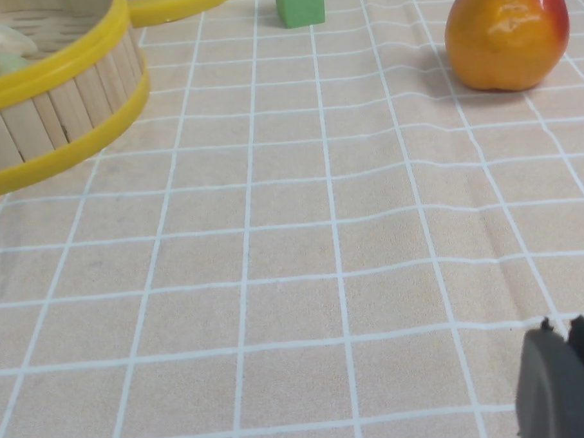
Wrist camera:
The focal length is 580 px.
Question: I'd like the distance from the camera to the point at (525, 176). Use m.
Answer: 0.338 m

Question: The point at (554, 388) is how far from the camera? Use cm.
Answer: 9.4 cm

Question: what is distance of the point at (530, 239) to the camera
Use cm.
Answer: 29.9 cm

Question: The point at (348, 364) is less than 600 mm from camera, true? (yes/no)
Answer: yes

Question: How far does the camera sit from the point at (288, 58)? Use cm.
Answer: 47.7 cm

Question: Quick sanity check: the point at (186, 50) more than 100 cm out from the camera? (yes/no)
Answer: no

